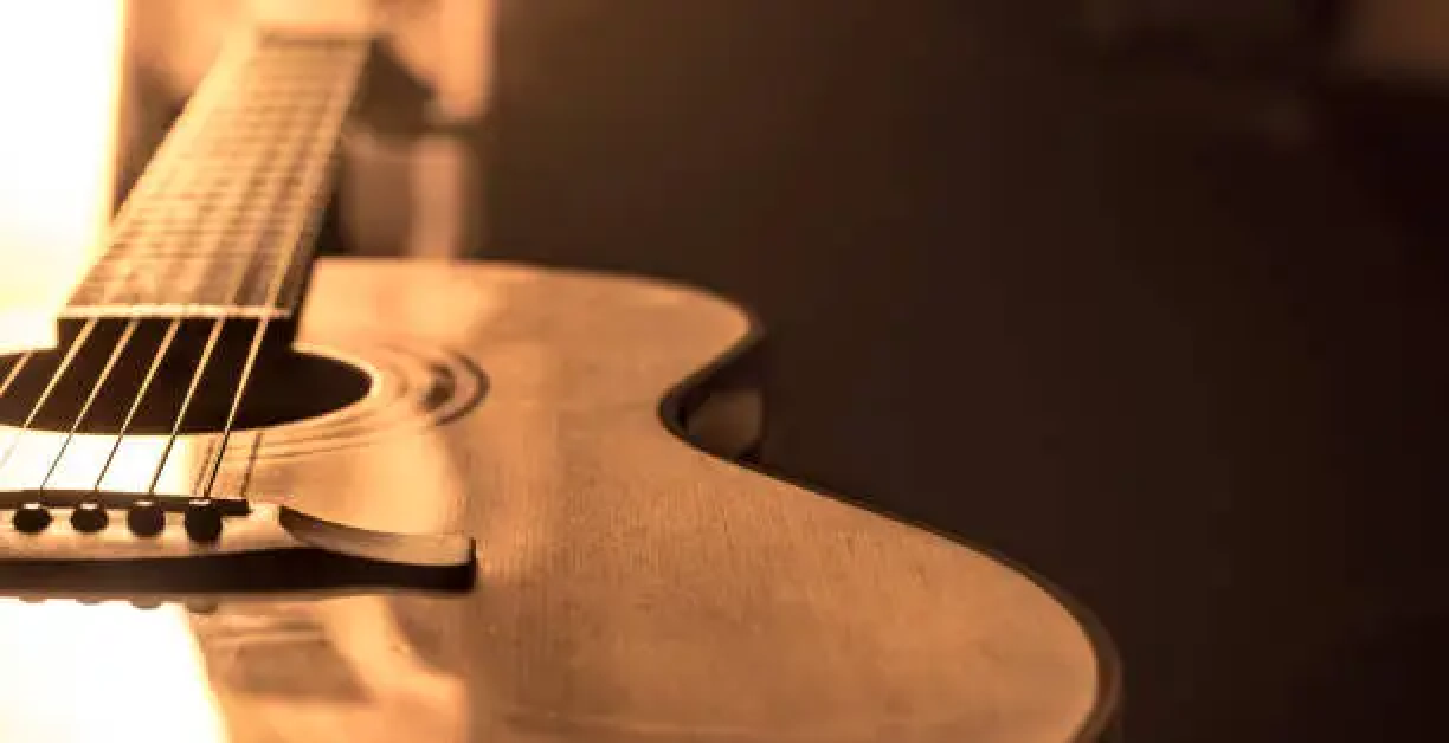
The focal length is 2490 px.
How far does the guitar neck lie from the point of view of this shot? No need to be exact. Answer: 1.5 metres
